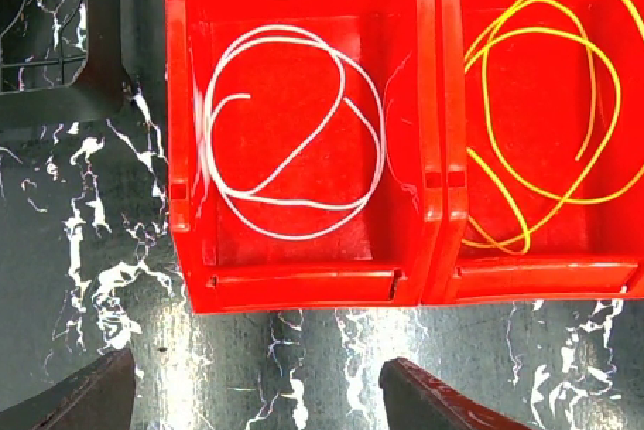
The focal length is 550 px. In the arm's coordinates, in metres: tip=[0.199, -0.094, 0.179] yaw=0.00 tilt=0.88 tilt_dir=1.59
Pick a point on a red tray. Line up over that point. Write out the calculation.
Red tray: pixel (369, 6)
Going straight down, the gripper lands at: (271, 335)
Error right in the image ≈ 0.052 m
Error up in the image ≈ 0.184 m
Image right, in the arm's axes = (cos(yaw), sin(yaw)) = (cos(0.00), sin(0.00)) = (1.000, 0.000)
Image up, in the arm's axes = (-sin(yaw), cos(yaw)) = (0.000, 1.000)
Move = error right × image right + error up × image up = 0.052 × (1.000, 0.000) + 0.184 × (0.000, 1.000) = (0.052, 0.184) m
New position = tip + move = (0.199, -0.094) + (0.052, 0.184) = (0.251, 0.090) m
Distance to move = √(0.052² + 0.184²) = 0.191 m
Already lined up (within 0.02 m)? 0.191 ≥ 0.02, so no
